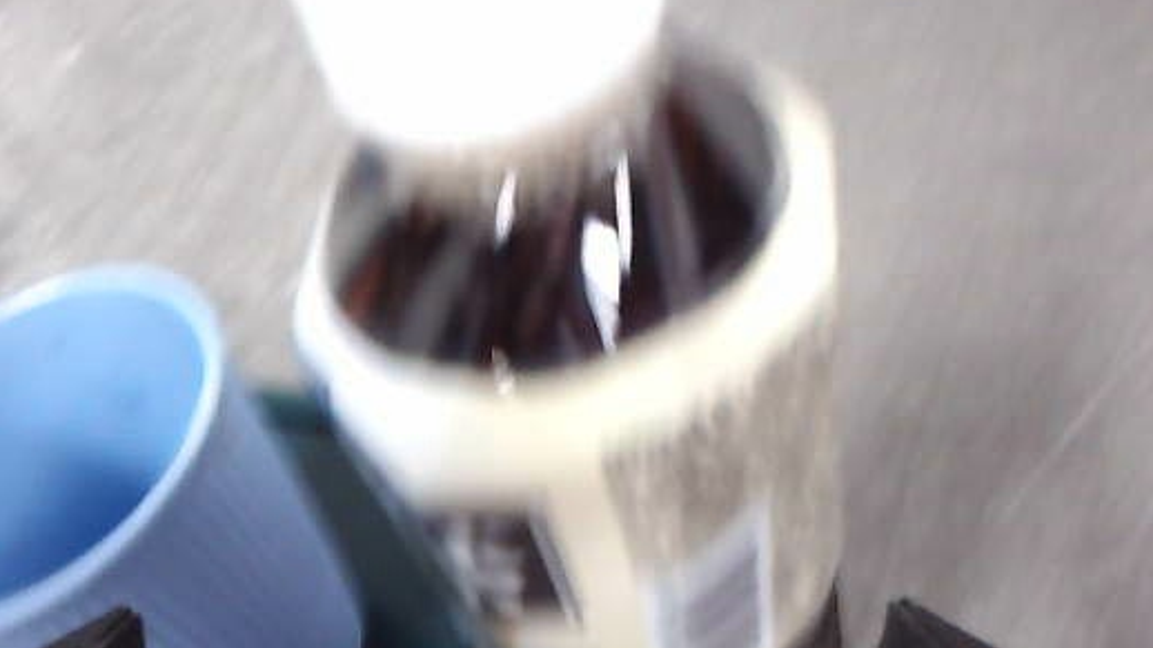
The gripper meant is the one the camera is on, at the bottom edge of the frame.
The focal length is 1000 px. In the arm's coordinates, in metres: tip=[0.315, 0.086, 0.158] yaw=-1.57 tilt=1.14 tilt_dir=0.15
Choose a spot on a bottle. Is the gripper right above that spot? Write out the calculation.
Bottle: at (606, 421)
Where the gripper would land: (519, 636)
Offset right in the image ~ 0.020 m
Offset up in the image ~ -0.002 m
Image right, in the arm's axes = (cos(yaw), sin(yaw)) = (cos(-1.57), sin(-1.57)) = (0.001, -1.000)
Image up, in the arm's axes = (-sin(yaw), cos(yaw)) = (1.000, 0.001)
Move = offset right * image right + offset up * image up = 0.020 * (0.001, -1.000) + (-0.002) * (1.000, 0.001) = (-0.002, -0.020) m
Target = tip + move = (0.315, 0.086) + (-0.002, -0.020) = (0.313, 0.066) m
Length of the move = sqrt((-0.002)**2 + (-0.020)**2) = 0.02010 m
Lined up (within 0.02 m)? 0.02010 >= 0.02, so no
